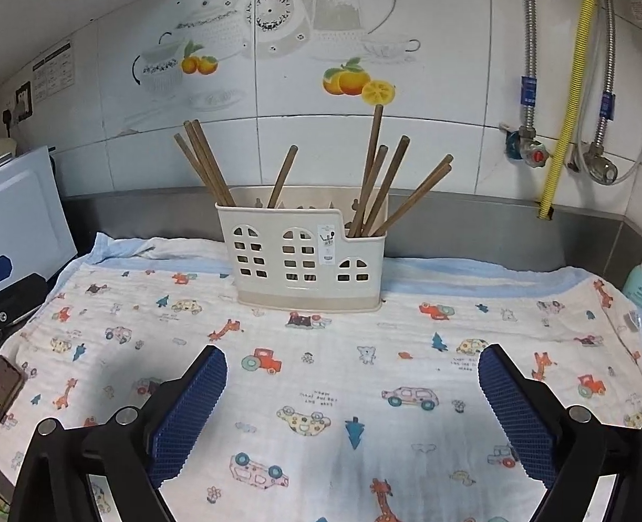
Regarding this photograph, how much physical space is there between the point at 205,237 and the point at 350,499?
0.455 meters

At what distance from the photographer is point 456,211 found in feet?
1.455

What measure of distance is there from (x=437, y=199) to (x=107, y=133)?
23.71 inches

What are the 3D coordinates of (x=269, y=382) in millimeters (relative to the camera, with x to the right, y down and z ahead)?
(-56, 127, 320)

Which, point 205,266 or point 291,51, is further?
point 205,266

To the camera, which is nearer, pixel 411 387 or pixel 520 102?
pixel 411 387

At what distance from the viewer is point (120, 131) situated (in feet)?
1.577

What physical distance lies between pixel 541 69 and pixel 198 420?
0.530 metres

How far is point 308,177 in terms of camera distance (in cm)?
48.2

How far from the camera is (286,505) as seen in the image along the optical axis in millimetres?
206

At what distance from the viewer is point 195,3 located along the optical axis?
1.149 ft

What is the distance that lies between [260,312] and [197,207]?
22.0cm

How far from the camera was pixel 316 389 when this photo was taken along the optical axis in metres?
0.309

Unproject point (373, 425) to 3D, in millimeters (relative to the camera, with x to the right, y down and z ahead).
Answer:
(46, 153, 270)

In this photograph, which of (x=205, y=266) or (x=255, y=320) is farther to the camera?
(x=205, y=266)

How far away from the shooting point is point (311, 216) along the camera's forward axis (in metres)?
0.338

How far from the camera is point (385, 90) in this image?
394 millimetres

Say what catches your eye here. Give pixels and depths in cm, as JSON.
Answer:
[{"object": "yellow hose", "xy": [579, 54], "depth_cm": 25.3}]
